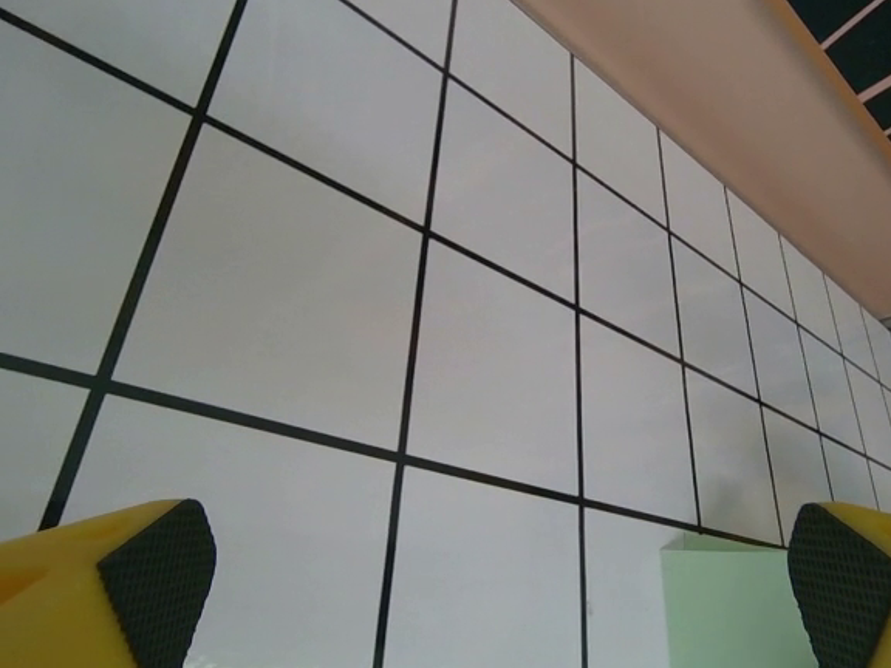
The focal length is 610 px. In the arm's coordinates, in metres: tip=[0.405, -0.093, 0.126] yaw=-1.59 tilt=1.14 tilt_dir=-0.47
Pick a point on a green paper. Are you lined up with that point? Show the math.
Green paper: at (733, 619)
Where the gripper would land, going straight down: (212, 574)
Gap right in the image ≈ 0.240 m
Gap up in the image ≈ -0.006 m
Image right, in the arm's axes = (cos(yaw), sin(yaw)) = (cos(-1.59), sin(-1.59)) = (-0.019, -1.000)
Image up, in the arm's axes = (-sin(yaw), cos(yaw)) = (1.000, -0.019)
Move = gap right × image right + gap up × image up = 0.240 × (-0.019, -1.000) + (-0.006) × (1.000, -0.019) = (-0.011, -0.240) m
Target = tip + move = (0.405, -0.093) + (-0.011, -0.240) = (0.394, -0.333) m
Length of the move = √((-0.011)² + (-0.240)²) = 0.240 m
Lined up (within 0.02 m)? 0.240 ≥ 0.02, so no
